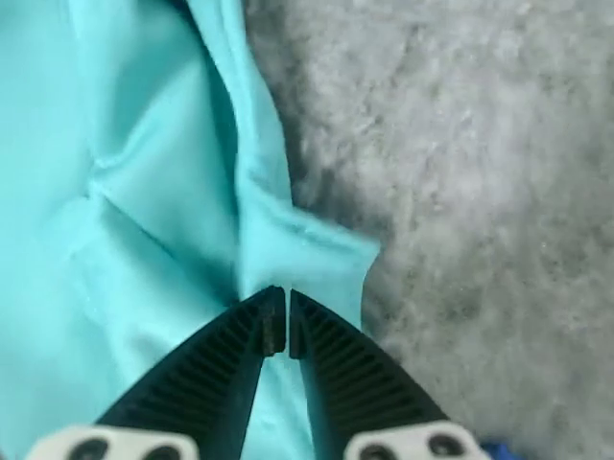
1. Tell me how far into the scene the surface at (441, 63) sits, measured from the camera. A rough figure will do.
115 millimeters.
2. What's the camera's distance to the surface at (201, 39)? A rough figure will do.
109 millimeters.
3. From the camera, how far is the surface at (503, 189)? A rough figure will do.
131 millimeters.
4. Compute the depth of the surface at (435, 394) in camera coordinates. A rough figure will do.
170 millimeters.
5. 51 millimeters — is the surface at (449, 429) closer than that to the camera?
Nope.
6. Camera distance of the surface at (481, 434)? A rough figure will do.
179 millimeters.
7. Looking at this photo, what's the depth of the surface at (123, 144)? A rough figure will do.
117 millimeters.
